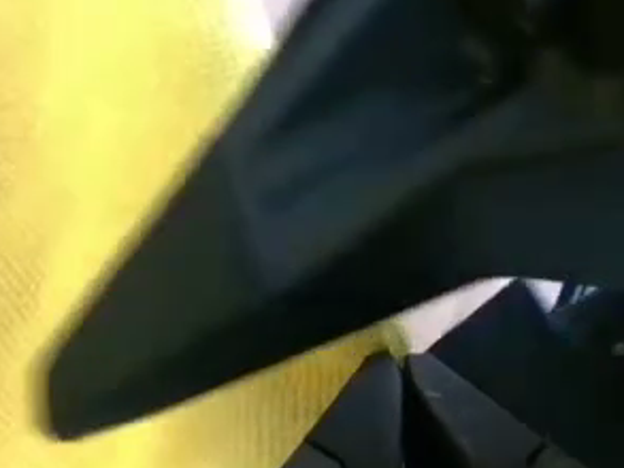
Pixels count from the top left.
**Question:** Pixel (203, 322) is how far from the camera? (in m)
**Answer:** 0.077 m

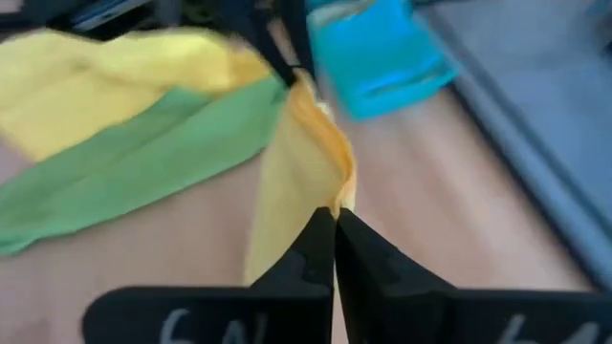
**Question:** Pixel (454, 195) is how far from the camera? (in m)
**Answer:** 0.454 m

